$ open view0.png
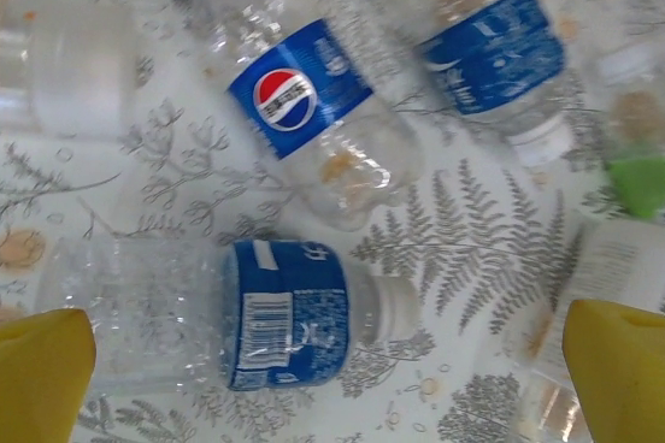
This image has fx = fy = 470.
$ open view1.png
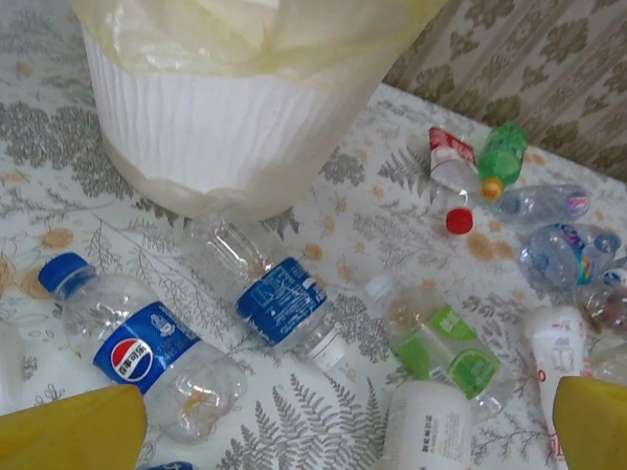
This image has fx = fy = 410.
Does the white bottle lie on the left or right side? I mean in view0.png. Left.
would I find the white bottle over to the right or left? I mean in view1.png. Right.
